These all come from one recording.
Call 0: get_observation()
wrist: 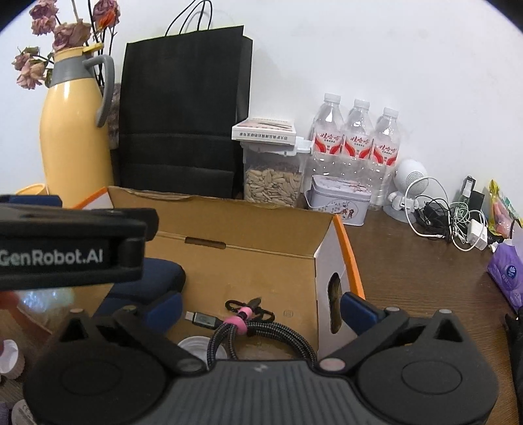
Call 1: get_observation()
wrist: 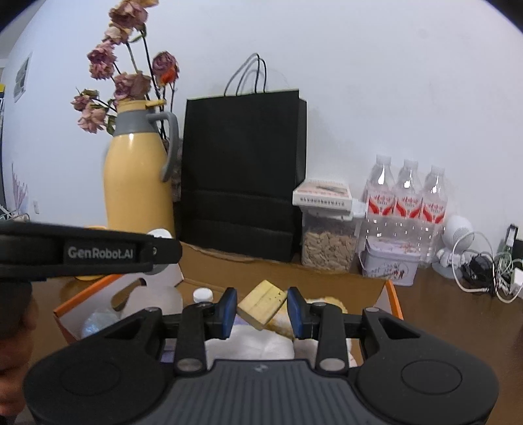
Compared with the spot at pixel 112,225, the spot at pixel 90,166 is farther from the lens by 0.35 m.
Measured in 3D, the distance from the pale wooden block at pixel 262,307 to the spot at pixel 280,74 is 0.53 m.
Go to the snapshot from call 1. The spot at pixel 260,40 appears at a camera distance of 0.44 m.
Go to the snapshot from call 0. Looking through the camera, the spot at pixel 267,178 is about 0.41 m away.
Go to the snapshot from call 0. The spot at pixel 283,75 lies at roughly 0.42 m from the camera.
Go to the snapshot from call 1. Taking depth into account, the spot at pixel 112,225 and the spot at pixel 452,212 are 0.73 m apart.
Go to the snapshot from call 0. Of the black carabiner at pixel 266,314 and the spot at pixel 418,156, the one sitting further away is the spot at pixel 418,156.
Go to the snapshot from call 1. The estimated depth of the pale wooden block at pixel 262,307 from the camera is 0.14 m.
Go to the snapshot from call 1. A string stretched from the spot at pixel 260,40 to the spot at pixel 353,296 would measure 0.58 m.
